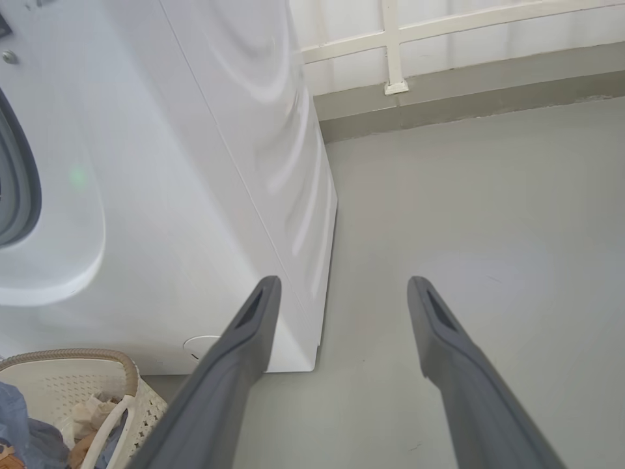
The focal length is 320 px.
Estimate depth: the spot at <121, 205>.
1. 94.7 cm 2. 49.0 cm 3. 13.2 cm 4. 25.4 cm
4
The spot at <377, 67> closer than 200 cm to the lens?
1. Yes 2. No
1
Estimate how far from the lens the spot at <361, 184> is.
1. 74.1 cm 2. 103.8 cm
1
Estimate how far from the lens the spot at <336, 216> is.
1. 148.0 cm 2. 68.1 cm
2
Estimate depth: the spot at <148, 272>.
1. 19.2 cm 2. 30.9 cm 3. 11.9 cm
2
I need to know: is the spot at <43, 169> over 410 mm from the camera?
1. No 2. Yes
1
